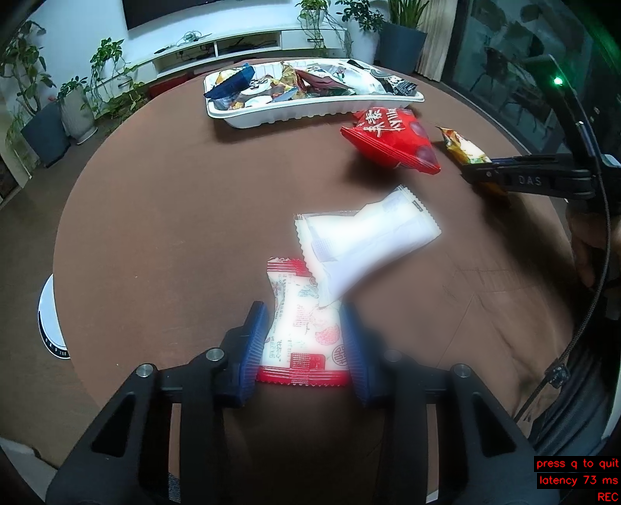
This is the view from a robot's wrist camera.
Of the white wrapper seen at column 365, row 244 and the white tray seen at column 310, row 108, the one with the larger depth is the white tray.
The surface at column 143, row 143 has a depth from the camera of 26.6 centimeters.
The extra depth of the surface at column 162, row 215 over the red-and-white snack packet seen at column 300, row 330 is 6.1 centimeters.
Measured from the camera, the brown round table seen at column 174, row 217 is 18.8 centimeters away.
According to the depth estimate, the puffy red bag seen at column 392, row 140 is 17.2 centimeters from the camera.
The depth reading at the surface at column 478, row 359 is 12.3 centimeters.
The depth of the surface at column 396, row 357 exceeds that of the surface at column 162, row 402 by 2.1 centimeters.
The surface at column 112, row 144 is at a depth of 28.0 centimeters.
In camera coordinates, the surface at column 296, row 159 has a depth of 22.3 centimeters.
